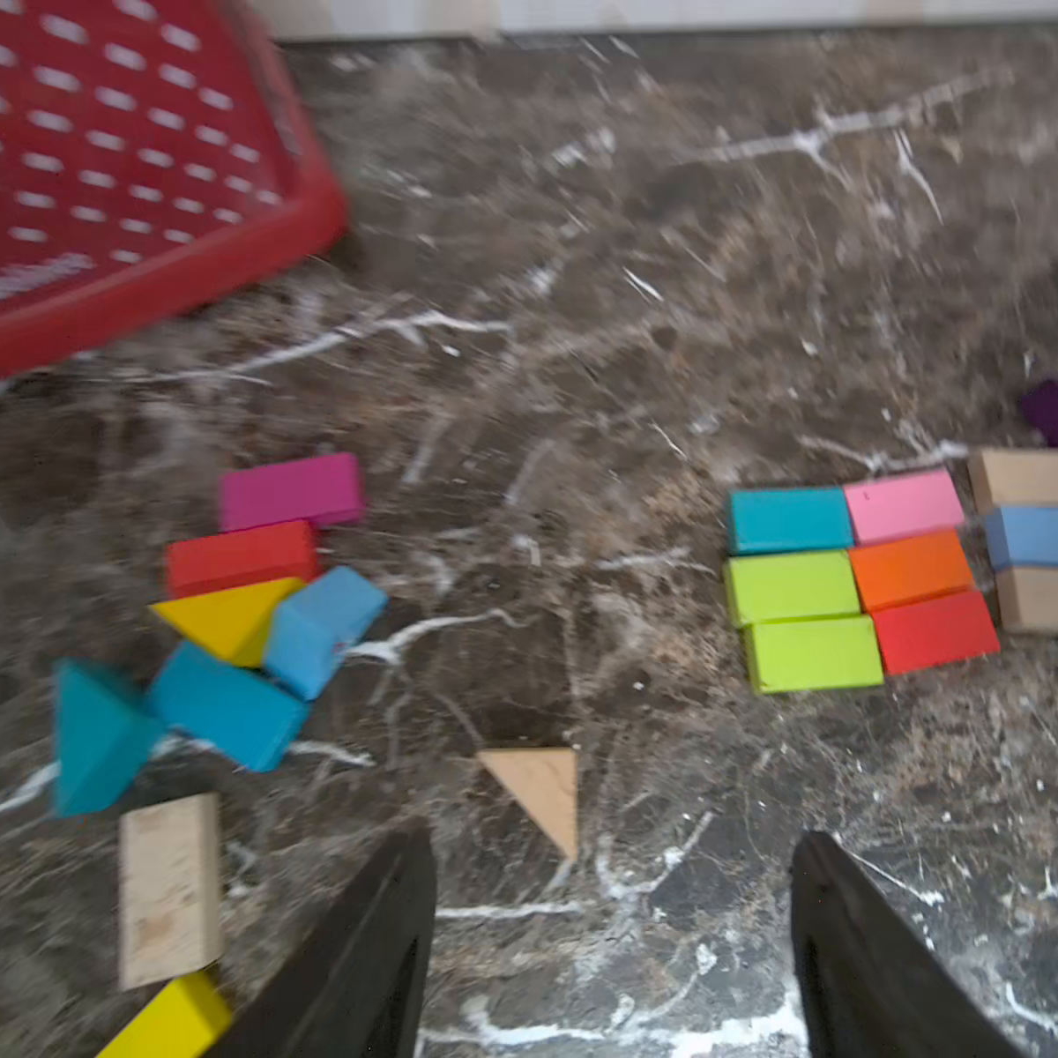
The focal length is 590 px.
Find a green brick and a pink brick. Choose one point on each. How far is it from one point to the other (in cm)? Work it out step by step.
Green brick: pixel (798, 585), depth ≈ 28.9 cm
Pink brick: pixel (309, 490), depth ≈ 28.4 cm
Gap in the image plane ≈ 24.0 cm
Depth gap = 28.9 − 28.4 = 0.5 cm
Straight-line distance = √(gap in the image plane² + depth gap²) = √(24.0² + 0.5²) = 24.0 cm
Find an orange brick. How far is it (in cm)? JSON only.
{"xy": [904, 570], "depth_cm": 29.6}
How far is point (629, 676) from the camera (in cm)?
28.4
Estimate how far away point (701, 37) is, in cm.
41.7
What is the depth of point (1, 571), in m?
0.275
